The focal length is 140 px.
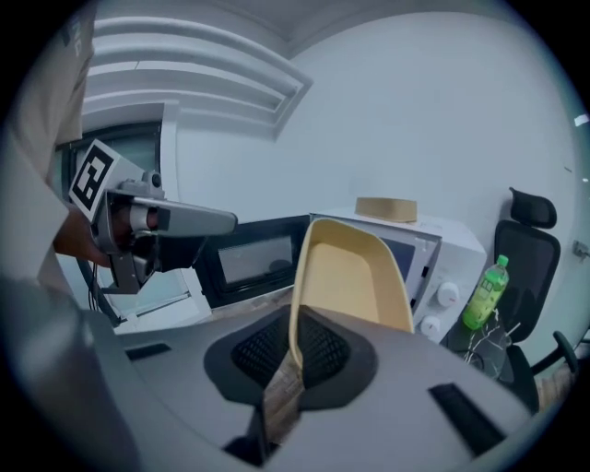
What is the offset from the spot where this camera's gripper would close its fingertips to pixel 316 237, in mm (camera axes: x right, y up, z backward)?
(33, 51, -65)

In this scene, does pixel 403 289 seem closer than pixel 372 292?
Yes

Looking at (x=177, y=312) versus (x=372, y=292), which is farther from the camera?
(x=177, y=312)

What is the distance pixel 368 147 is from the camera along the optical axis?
74.9cm

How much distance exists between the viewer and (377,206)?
0.979 feet

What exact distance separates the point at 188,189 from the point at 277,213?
0.87 metres

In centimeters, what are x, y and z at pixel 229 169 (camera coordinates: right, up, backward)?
(-56.8, 57.0, -106.0)

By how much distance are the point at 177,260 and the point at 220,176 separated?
1132 millimetres

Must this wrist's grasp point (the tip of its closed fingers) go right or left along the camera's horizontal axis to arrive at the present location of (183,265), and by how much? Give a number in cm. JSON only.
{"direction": "left", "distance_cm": 13.4}

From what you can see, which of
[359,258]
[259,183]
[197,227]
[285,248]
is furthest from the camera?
[259,183]

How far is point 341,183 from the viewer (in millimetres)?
948

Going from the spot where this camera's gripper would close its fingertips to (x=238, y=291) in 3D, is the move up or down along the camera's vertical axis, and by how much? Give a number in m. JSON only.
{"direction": "down", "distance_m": 0.115}

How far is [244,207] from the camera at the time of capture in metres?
1.23

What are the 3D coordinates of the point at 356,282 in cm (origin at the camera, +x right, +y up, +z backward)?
(7.6, -5.9, -16.2)

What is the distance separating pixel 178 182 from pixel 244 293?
99.5 centimetres

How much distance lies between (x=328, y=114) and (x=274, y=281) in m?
1.20

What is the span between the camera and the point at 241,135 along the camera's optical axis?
105.5cm

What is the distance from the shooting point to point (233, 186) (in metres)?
1.12

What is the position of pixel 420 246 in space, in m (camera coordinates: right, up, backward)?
(0.231, -0.020, -0.206)

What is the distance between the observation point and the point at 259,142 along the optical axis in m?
1.19

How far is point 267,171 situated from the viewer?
1.31 metres

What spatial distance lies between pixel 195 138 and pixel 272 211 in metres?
0.96

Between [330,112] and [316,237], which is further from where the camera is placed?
[330,112]

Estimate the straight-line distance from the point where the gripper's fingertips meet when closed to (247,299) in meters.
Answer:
0.35

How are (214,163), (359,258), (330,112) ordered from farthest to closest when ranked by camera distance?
(214,163), (330,112), (359,258)

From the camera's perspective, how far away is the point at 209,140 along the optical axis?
2.918ft

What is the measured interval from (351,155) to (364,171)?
0.15 metres
